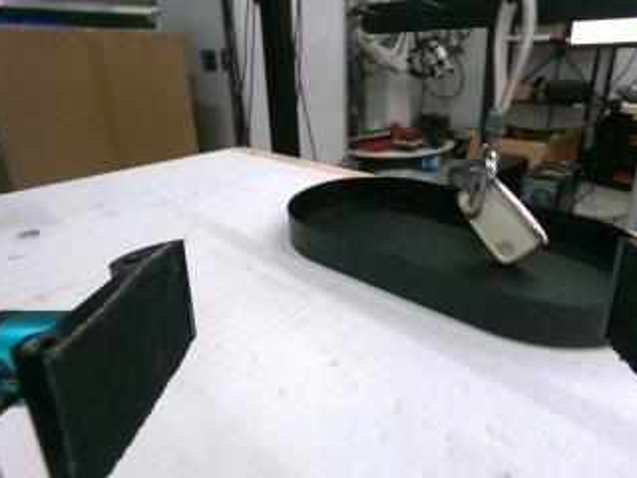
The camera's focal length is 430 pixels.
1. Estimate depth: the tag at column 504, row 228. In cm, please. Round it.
around 31cm
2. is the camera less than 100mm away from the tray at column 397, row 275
no
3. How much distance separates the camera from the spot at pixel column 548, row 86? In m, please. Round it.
around 2.66m
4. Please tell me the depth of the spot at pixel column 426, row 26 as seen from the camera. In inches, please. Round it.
around 14in
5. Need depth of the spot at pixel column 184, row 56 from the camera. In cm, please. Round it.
around 207cm
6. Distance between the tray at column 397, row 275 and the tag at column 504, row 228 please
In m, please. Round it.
around 0.09m
